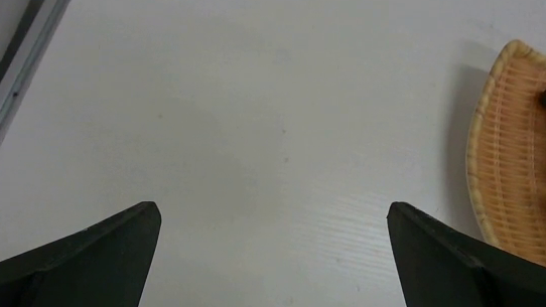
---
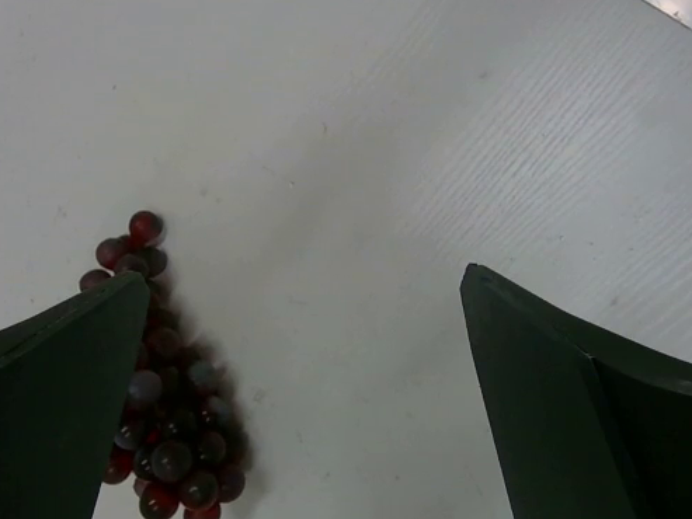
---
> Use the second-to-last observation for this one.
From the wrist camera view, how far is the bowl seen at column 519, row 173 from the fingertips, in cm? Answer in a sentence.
The bowl seen at column 519, row 173 is located 27.3 centimeters from the end effector's fingertips.
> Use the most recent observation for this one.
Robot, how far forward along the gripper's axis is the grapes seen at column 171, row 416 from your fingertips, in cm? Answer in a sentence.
The approach depth from the fingertips to the grapes seen at column 171, row 416 is about 2.5 centimeters.
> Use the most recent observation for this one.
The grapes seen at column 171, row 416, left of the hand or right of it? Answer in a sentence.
In the photo, the grapes seen at column 171, row 416 are found to the left of the gripper.
